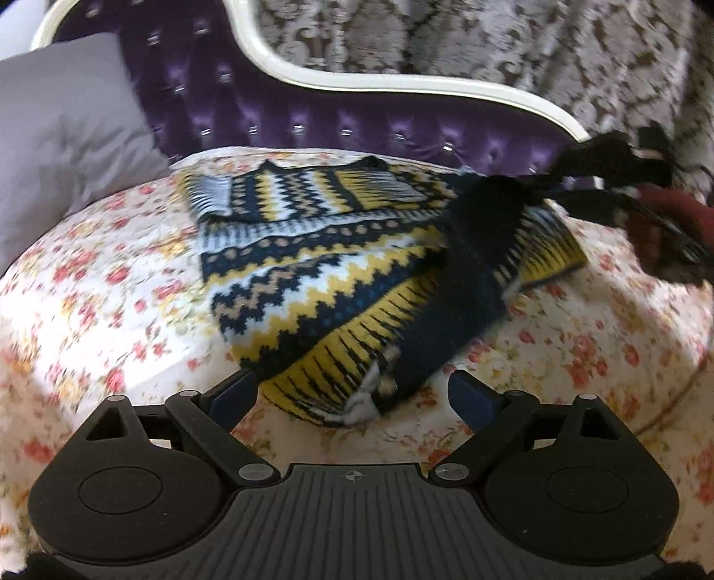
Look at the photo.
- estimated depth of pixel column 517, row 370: 0.223 m
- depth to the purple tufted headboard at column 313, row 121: 0.560 m
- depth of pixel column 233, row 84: 0.510 m
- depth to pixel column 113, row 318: 0.223 m
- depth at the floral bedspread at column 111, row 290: 0.239 m
